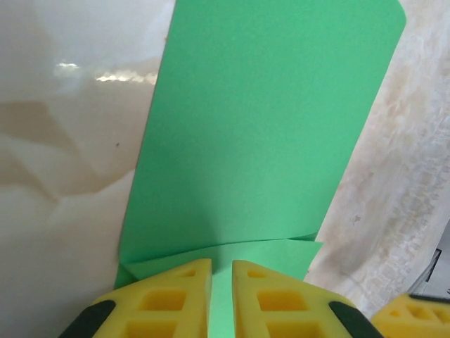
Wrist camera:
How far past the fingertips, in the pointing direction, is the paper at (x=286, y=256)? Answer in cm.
Around 2.7 cm to go.

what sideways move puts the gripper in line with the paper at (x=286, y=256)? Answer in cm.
About 2.9 cm to the right.

